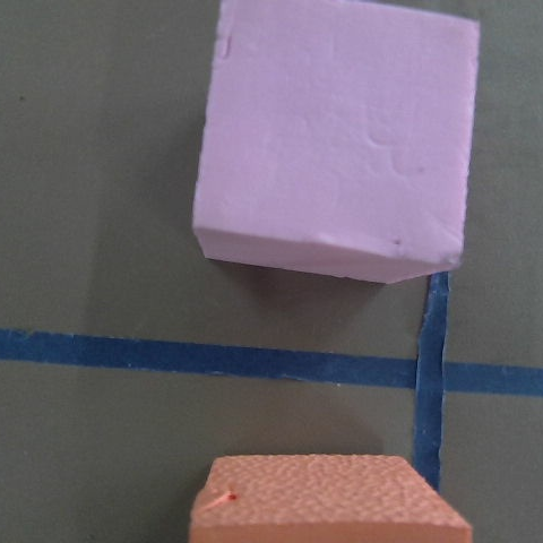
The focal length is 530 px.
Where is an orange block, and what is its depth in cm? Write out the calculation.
Pixel: (313, 498)
Edge pixels: (197, 498), (441, 498)
Size in pixels = 441 - 197 = 244 px
Real size ~ 5.9 cm
Distance = focal length * real size / size in pixels = 530 * 5.9 / 244 = 12.8 cm
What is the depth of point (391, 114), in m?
0.122
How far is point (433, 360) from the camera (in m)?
0.177
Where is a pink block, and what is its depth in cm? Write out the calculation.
Pixel: (336, 147)
Edge pixels: (206, 120), (468, 155)
Size in pixels = sqrt((468 - 206)**2 + (155 - 120)**2) = 264 px
Real size ~ 6.1 cm
Distance = focal length * real size / size in pixels = 530 * 6.1 / 264 = 12.2 cm
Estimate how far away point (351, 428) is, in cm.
17.2
